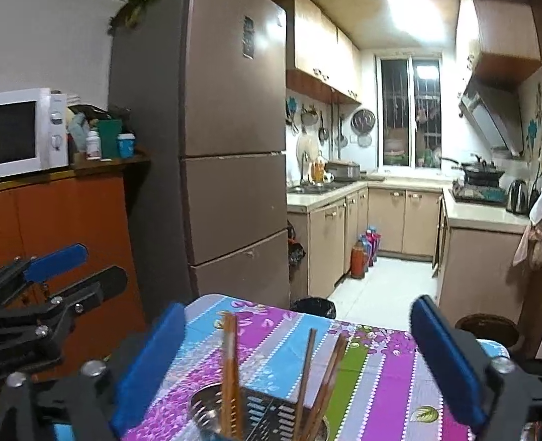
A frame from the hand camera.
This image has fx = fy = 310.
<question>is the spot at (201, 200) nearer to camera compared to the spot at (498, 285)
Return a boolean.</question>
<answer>True</answer>
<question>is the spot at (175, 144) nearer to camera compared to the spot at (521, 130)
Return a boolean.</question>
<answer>True</answer>
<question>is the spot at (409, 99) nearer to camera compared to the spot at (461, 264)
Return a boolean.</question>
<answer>False</answer>
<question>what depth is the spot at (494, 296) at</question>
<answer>Approx. 131 cm</answer>
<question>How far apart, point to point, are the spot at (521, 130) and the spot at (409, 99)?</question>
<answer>Approx. 176 cm</answer>
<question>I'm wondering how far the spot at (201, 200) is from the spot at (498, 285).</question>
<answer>Approx. 151 cm</answer>
